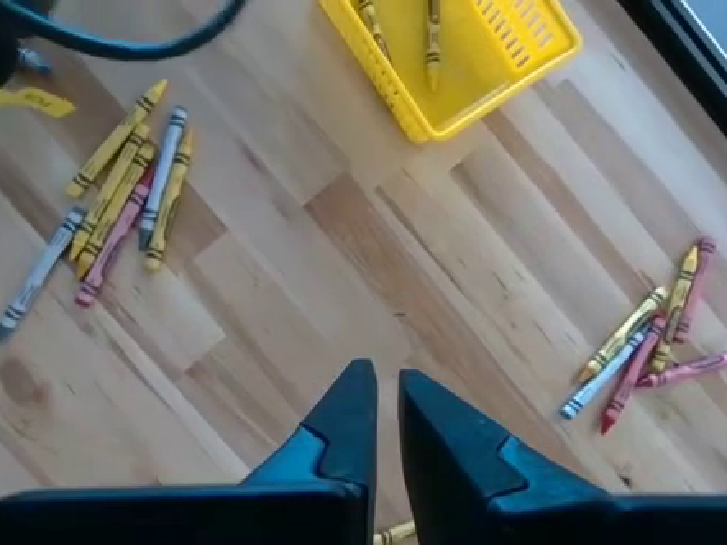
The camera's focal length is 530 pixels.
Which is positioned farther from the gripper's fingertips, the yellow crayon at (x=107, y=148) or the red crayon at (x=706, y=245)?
the red crayon
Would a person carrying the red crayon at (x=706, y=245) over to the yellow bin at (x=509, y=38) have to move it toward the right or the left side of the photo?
left
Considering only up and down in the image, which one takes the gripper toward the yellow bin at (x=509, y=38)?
up
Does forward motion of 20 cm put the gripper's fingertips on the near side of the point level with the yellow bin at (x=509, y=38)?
yes
